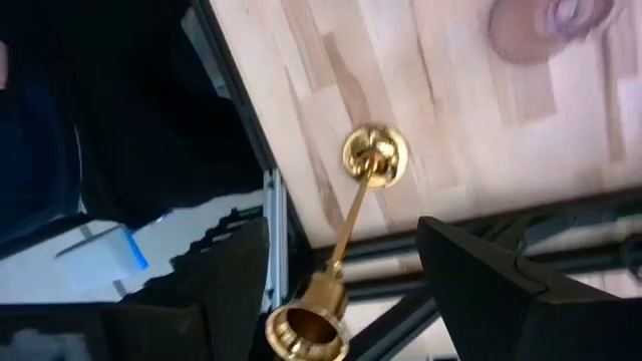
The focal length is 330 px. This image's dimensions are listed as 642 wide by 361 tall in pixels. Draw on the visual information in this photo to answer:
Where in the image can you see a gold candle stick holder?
(346, 231)

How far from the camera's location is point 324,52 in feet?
1.05

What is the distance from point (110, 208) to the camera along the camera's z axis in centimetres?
67.5

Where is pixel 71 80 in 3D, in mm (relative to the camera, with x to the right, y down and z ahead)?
(-470, -191, 614)

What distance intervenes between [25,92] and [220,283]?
72.0cm

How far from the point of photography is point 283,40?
12.81 inches

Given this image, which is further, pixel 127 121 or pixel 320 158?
pixel 127 121

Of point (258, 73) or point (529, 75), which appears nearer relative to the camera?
point (529, 75)

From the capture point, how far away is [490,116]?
0.30m

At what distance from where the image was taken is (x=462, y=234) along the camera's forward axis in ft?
0.30

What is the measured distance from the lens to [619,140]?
276mm

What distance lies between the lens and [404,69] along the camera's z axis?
0.998 ft

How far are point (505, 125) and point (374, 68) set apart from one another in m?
0.13

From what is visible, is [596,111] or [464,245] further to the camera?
[596,111]

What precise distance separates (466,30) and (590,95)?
0.12 metres

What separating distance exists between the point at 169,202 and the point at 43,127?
248 mm

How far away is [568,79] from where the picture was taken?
271mm

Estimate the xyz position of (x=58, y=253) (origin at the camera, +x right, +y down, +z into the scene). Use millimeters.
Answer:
(-553, 151, 686)
